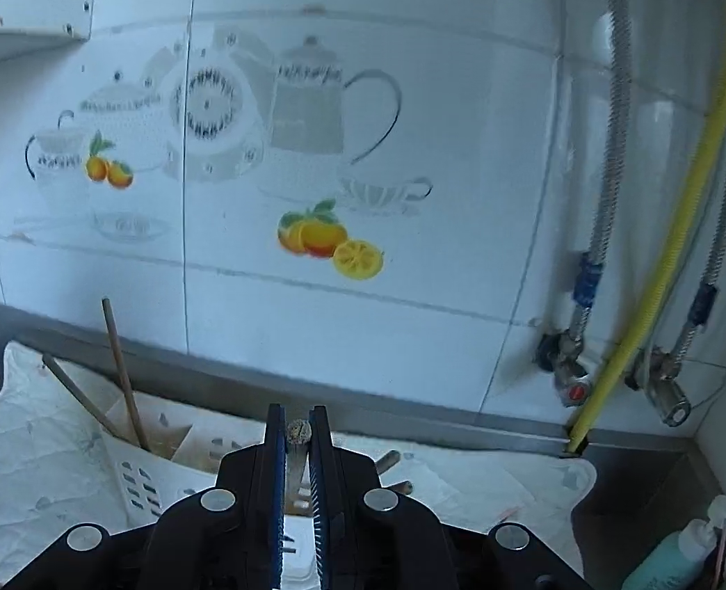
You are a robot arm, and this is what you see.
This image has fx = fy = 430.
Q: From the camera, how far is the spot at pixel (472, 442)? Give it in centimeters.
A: 42.3 cm
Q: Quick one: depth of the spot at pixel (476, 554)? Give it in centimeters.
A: 6.5 cm
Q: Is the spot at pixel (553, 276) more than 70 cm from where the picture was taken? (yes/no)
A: no
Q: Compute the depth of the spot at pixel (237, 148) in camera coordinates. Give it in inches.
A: 14.1 in
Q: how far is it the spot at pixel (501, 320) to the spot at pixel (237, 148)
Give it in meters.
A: 0.292 m
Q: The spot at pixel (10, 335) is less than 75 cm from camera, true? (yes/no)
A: yes
